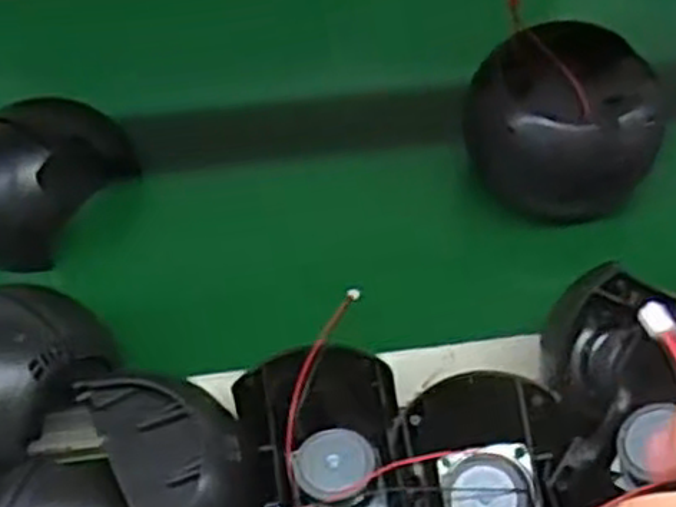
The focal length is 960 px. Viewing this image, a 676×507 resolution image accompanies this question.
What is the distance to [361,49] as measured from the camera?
0.994m

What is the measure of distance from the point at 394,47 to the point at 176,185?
361mm

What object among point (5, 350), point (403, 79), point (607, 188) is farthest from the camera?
point (403, 79)

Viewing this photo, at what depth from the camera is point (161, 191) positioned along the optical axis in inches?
28.05

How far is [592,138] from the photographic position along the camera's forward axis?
0.600 meters

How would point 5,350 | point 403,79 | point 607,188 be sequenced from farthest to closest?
point 403,79 > point 607,188 > point 5,350

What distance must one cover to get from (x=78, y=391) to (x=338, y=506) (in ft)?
0.499

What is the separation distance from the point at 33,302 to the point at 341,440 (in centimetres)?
18.6

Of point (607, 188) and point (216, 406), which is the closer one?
point (216, 406)

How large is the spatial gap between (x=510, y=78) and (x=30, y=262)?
0.336 metres

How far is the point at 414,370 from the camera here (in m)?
0.604

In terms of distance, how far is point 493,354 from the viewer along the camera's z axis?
590mm

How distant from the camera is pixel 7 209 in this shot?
2.067 feet

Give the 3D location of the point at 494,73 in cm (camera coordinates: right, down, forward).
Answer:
(10.3, -11.7, 63.8)

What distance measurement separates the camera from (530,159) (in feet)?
2.016

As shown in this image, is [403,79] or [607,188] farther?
[403,79]

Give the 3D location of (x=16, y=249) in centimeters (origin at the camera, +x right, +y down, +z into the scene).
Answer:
(-20.8, -0.1, 64.1)

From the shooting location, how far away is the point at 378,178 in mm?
736

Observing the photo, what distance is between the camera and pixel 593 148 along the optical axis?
1.978 feet

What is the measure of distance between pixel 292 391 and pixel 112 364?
0.117 meters

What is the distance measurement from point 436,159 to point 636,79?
0.166 m

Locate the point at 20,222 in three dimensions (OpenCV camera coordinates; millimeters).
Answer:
(-201, -19, 630)
